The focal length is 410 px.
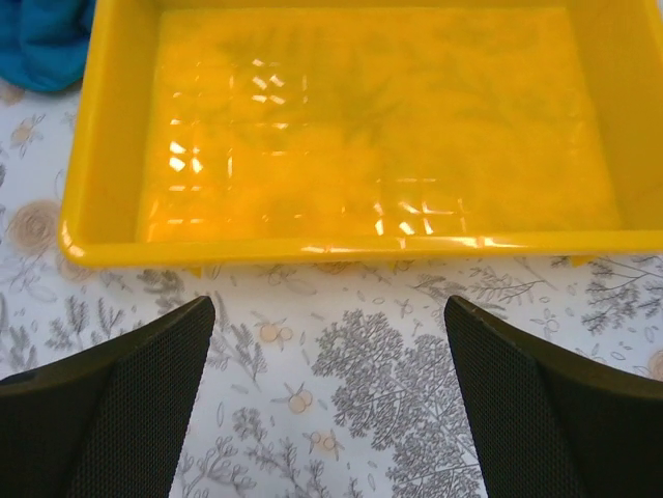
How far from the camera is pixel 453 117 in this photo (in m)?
0.311

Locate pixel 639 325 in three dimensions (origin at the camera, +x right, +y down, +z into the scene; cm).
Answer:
(20.6, 4.8, 27.0)

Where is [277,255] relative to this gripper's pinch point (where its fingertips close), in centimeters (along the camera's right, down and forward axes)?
(-2.8, -1.8, 6.6)

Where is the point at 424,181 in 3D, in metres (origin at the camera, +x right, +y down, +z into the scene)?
(0.067, -0.053, 0.295)

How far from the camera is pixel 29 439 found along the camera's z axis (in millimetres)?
60

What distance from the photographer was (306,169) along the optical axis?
29.6cm

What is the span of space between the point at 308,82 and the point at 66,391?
0.296 m

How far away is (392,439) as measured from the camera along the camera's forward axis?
0.811ft

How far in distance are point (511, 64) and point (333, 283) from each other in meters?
0.231

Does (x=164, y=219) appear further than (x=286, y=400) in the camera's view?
Yes

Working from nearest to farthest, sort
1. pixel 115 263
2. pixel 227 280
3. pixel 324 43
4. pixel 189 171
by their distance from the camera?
pixel 115 263 < pixel 227 280 < pixel 189 171 < pixel 324 43

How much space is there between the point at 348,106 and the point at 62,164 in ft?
0.709

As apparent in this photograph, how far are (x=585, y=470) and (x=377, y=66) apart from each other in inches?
12.42

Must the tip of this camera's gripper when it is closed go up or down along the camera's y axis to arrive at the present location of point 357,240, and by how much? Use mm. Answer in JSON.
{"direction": "up", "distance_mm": 26}

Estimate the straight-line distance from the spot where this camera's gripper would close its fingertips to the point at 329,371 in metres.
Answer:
0.122

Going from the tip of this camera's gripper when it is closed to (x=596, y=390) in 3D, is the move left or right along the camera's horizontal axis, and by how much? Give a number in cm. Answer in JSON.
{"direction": "right", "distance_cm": 4.5}

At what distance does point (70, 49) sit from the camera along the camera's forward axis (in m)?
0.289

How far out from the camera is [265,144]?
0.301 meters

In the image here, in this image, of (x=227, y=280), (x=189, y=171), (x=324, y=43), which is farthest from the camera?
(x=324, y=43)

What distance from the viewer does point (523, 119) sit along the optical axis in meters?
0.312

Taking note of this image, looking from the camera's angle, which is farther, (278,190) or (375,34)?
(375,34)

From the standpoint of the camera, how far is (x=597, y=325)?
0.269 m

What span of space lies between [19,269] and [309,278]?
0.196 metres

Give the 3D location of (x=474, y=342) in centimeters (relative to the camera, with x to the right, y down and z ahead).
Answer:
(4.2, 2.6, 11.9)

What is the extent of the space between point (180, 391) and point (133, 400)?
0.028 m

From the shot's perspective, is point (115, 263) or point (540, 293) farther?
point (540, 293)

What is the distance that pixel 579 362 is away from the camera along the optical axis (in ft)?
0.284
